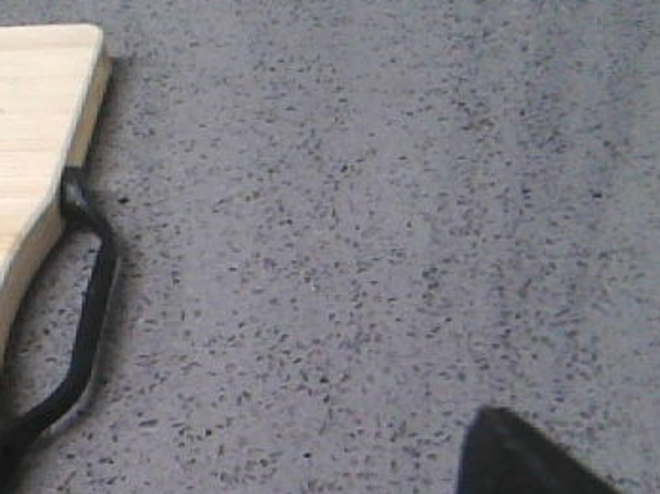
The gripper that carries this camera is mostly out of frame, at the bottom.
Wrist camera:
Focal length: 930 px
<question>Say the depth of the black handle at (2,443). No need to be exact.</question>
<answer>Its depth is about 225 mm.</answer>
<question>Tell me which way, left or right, the TCP should go for the black handle at (2,443).</question>
<answer>Left, as far as I can tell.</answer>
